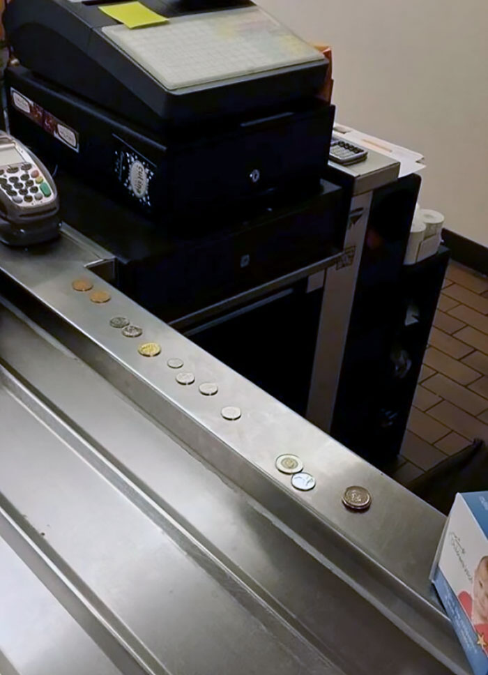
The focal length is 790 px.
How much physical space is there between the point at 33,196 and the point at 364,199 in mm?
636

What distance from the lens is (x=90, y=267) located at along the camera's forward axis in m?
1.12

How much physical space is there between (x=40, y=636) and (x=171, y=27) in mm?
927

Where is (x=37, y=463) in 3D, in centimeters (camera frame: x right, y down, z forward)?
(-22, 14, 86)

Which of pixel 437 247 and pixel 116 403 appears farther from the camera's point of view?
pixel 437 247

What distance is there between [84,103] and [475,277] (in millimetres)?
1968

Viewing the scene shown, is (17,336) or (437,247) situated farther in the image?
(437,247)

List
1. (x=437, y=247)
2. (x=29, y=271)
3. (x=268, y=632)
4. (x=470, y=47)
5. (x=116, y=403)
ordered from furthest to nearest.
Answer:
(x=470, y=47), (x=437, y=247), (x=29, y=271), (x=116, y=403), (x=268, y=632)

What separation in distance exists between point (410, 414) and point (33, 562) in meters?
1.62

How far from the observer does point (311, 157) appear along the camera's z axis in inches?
53.4

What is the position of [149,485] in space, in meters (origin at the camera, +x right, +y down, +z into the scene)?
(-0.10, 0.16, 0.83)

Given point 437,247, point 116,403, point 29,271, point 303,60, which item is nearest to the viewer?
point 116,403

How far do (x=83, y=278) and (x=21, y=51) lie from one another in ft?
1.71

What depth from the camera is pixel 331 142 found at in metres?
1.54

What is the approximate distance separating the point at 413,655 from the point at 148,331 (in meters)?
0.49

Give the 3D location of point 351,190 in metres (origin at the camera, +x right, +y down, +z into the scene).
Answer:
(0.20, -0.27, 1.44)

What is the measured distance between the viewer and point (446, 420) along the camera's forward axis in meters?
2.21

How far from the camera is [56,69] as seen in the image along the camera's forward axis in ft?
4.25

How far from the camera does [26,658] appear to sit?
67cm

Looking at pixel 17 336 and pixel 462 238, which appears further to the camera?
pixel 462 238

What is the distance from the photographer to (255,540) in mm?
774

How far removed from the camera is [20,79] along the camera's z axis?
1374mm

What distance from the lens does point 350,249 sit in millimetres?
1538
